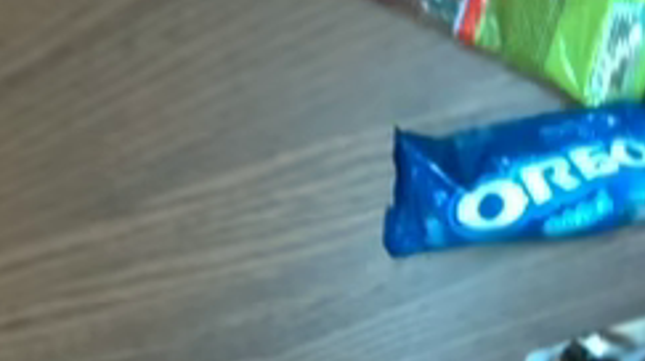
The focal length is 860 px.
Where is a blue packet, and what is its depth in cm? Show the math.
Position in the image: (566, 173)
Endpoints: (616, 104), (634, 222)
Size in pixels = sqrt((634 - 616)^2 + (222 - 104)^2) = 119 px
Physical size ≈ 4.9 cm
Depth = focal length * physical size / size in pixels = 860 * 4.9 / 119 = 35.4 cm
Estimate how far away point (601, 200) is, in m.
0.352
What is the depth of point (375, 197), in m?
0.412
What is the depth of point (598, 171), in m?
0.349
